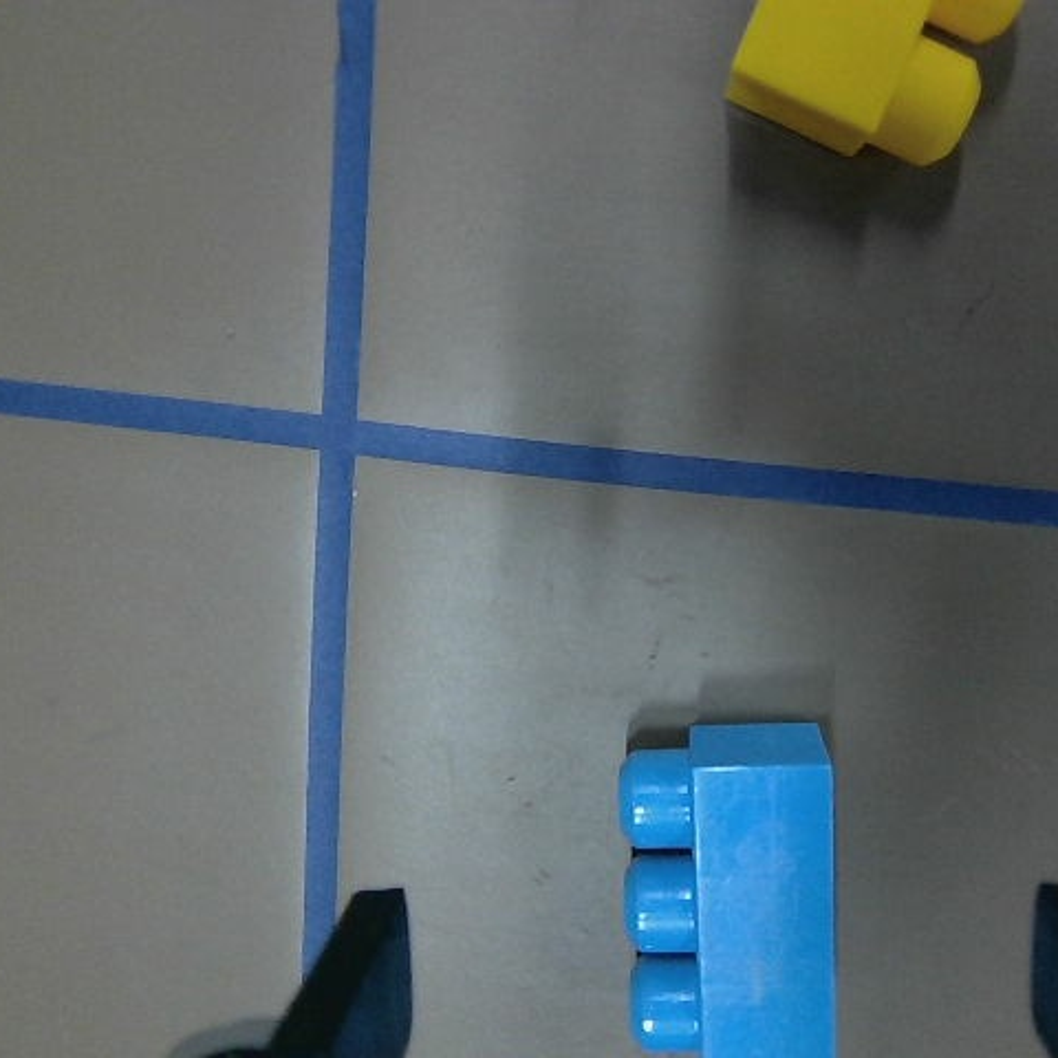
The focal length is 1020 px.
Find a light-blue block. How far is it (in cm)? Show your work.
Position in the image: (726, 816)
Edge pixels: (624, 894), (833, 889)
Span in pixels = sqrt((833 - 624)^2 + (894 - 889)^2) = 209 px
Actual span ≈ 5.8 cm
Depth = focal length * actual span / span in pixels = 1020 * 5.8 / 209 = 28.3 cm
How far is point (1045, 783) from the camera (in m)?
0.300
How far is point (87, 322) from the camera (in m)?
0.282
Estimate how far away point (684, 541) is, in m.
0.290
